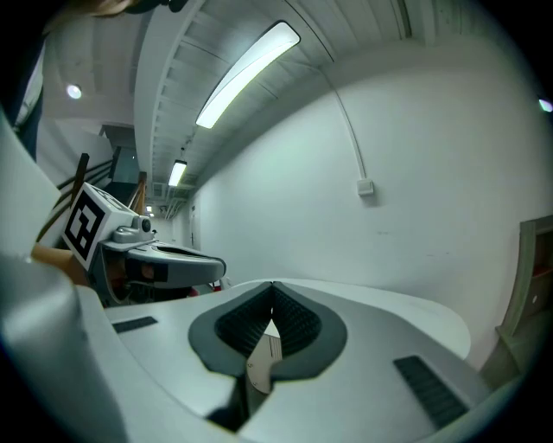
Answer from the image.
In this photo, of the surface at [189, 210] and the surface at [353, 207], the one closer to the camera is the surface at [353, 207].
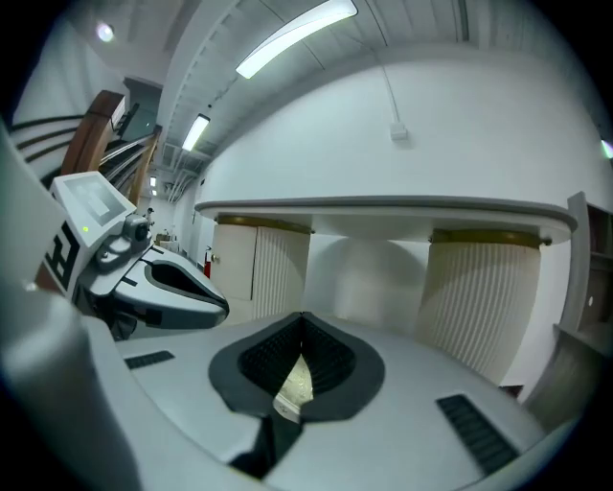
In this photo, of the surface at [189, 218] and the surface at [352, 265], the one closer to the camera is the surface at [352, 265].
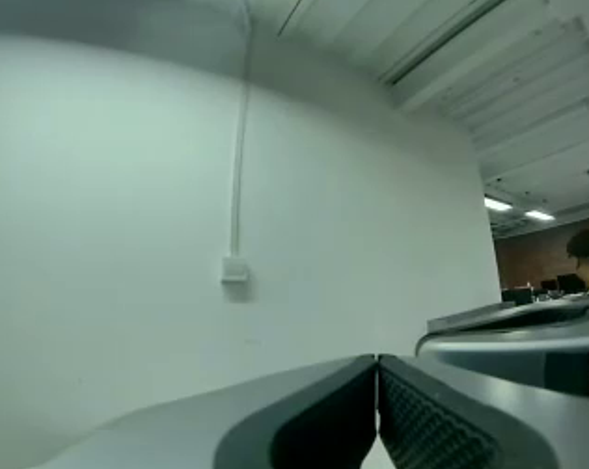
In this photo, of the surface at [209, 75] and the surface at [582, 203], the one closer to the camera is the surface at [209, 75].
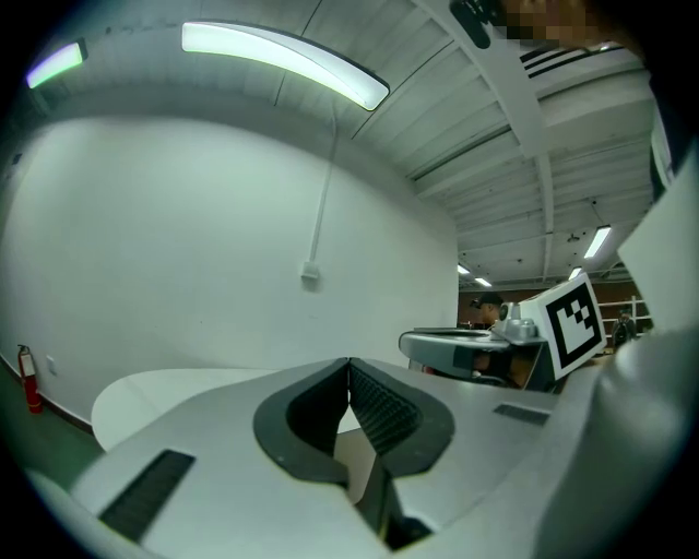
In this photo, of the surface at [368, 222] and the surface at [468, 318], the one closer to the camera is the surface at [368, 222].
